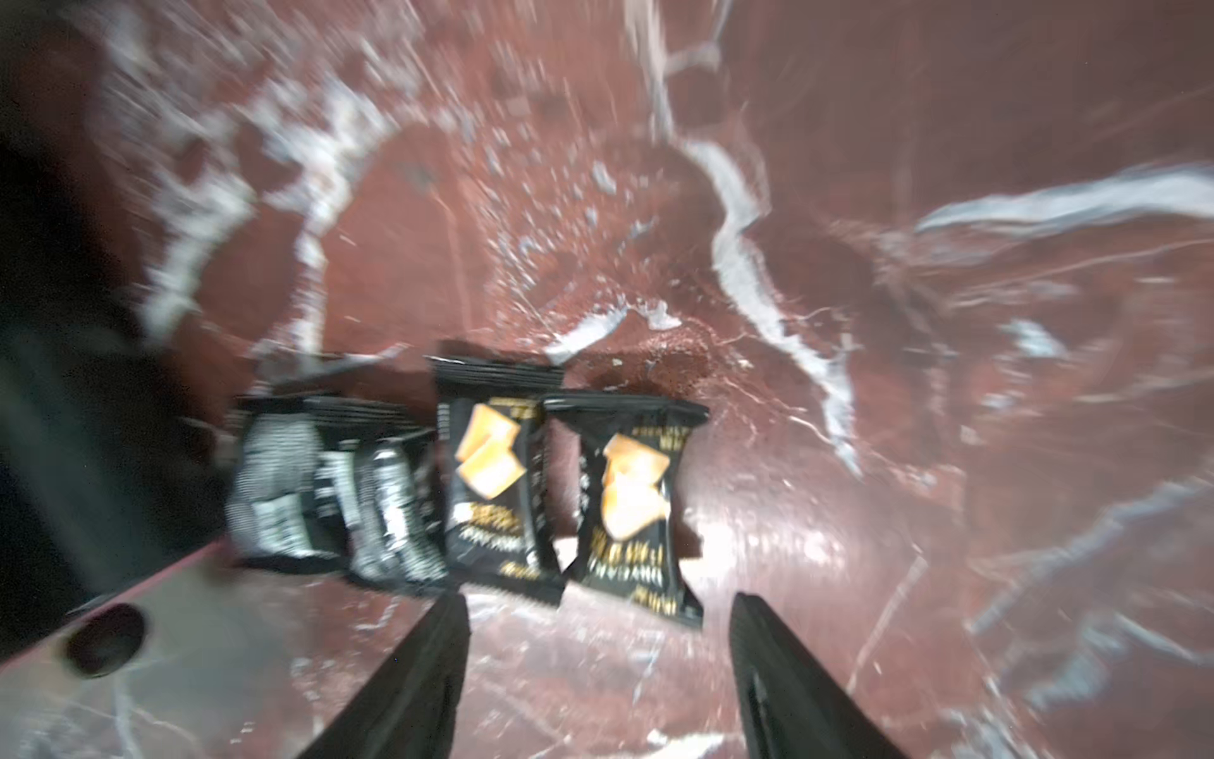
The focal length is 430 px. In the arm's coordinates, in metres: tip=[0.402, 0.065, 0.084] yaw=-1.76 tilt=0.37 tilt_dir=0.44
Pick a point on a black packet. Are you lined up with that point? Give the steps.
Black packet: pixel (634, 431)
Where the gripper would land: (627, 524)
Offset right in the picture ~ 0.001 m
Offset up in the picture ~ 0.028 m
Picture right, in the arm's axes = (cos(yaw), sin(yaw)) = (cos(-1.76), sin(-1.76)) = (-0.188, -0.982)
Picture up, in the arm's axes = (-sin(yaw), cos(yaw)) = (0.982, -0.188)
Move = offset right * picture right + offset up * picture up = 0.001 * (-0.188, -0.982) + 0.028 * (0.982, -0.188) = (0.027, -0.006) m
Target = tip + move = (0.402, 0.065) + (0.027, -0.006) = (0.429, 0.059) m
Length of the move = sqrt(0.027**2 + (-0.006)**2) = 0.028 m
Lined up (within 0.02 m)? 0.028 >= 0.02, so no
